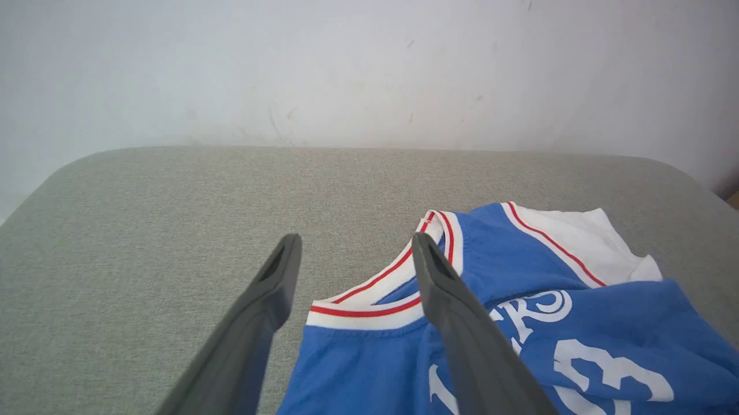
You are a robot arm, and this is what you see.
[request] Locate a white wall with one point.
[reply] (346,70)
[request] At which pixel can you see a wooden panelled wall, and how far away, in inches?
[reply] Not in frame
